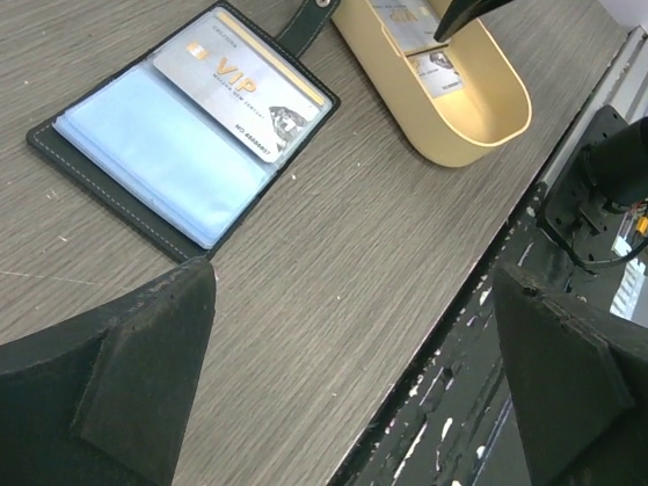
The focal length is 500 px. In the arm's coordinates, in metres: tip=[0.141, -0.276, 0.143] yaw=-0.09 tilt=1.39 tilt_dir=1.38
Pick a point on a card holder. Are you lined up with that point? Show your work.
Card holder: at (95, 143)
Where the gripper would land, going straight down: (233, 354)
Error right in the image ≈ -0.084 m
Error up in the image ≈ 0.090 m
Image right, in the arm's axes = (cos(yaw), sin(yaw)) = (cos(-0.09), sin(-0.09)) = (0.996, -0.090)
Image up, in the arm's axes = (-sin(yaw), cos(yaw)) = (0.090, 0.996)
Move = error right × image right + error up × image up = -0.084 × (0.996, -0.090) + 0.090 × (0.090, 0.996) = (-0.076, 0.097) m
New position = tip + move = (0.141, -0.276) + (-0.076, 0.097) = (0.065, -0.179) m
Distance to move = √((-0.076)² + 0.097²) = 0.123 m
Lined up (within 0.02 m)? 0.123 ≥ 0.02, so no
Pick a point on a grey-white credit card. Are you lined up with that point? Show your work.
Grey-white credit card: at (253, 92)
Where the gripper would land, going straight down: (233, 354)
Error right in the image ≈ -0.011 m, after correcting for the viewing angle (in raw pixels, the point is right of the landing spot)
Error up in the image ≈ 0.149 m
Image right, in the arm's axes = (cos(yaw), sin(yaw)) = (cos(-0.09), sin(-0.09)) = (0.996, -0.090)
Image up, in the arm's axes = (-sin(yaw), cos(yaw)) = (0.090, 0.996)
Move = error right × image right + error up × image up = -0.011 × (0.996, -0.090) + 0.149 × (0.090, 0.996) = (0.002, 0.149) m
New position = tip + move = (0.141, -0.276) + (0.002, 0.149) = (0.143, -0.127) m
Distance to move = √(0.002² + 0.149²) = 0.149 m
Lined up (within 0.02 m)? 0.149 ≥ 0.02, so no
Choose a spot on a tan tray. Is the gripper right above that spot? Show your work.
Tan tray: at (434, 120)
Where the gripper would land, going straight down: (233, 354)
Error right in the image ≈ 0.104 m
Error up in the image ≈ 0.155 m
Image right, in the arm's axes = (cos(yaw), sin(yaw)) = (cos(-0.09), sin(-0.09)) = (0.996, -0.090)
Image up, in the arm's axes = (-sin(yaw), cos(yaw)) = (0.090, 0.996)
Move = error right × image right + error up × image up = 0.104 × (0.996, -0.090) + 0.155 × (0.090, 0.996) = (0.118, 0.145) m
New position = tip + move = (0.141, -0.276) + (0.118, 0.145) = (0.259, -0.131) m
Distance to move = √(0.118² + 0.145²) = 0.187 m
Lined up (within 0.02 m)? 0.187 ≥ 0.02, so no
